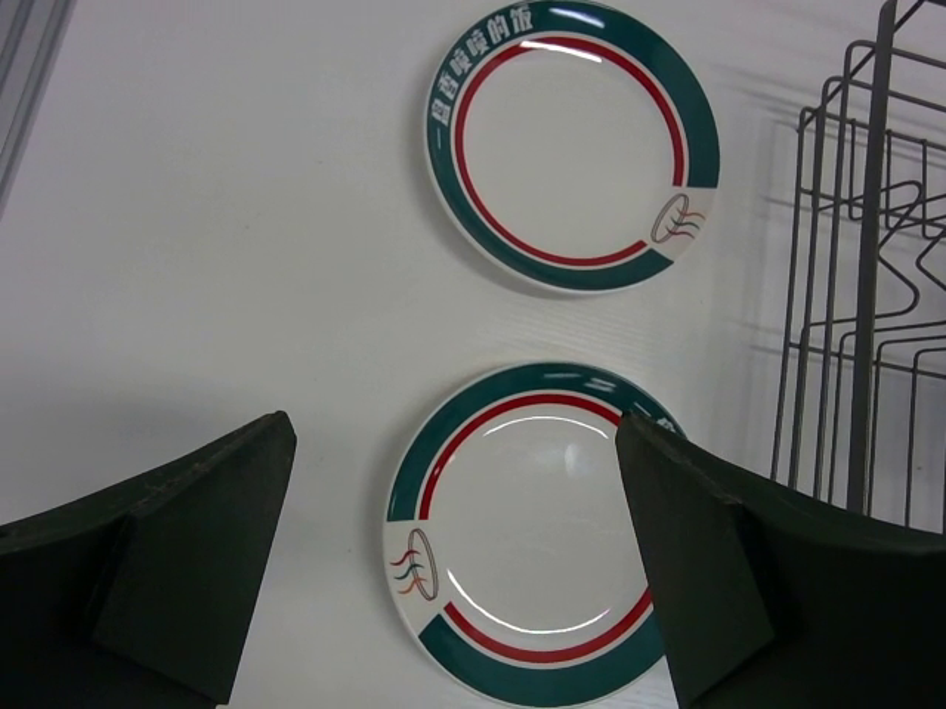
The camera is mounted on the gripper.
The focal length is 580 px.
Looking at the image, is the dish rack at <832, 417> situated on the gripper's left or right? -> Right
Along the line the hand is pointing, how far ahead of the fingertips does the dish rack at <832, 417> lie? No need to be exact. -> 14 centimetres
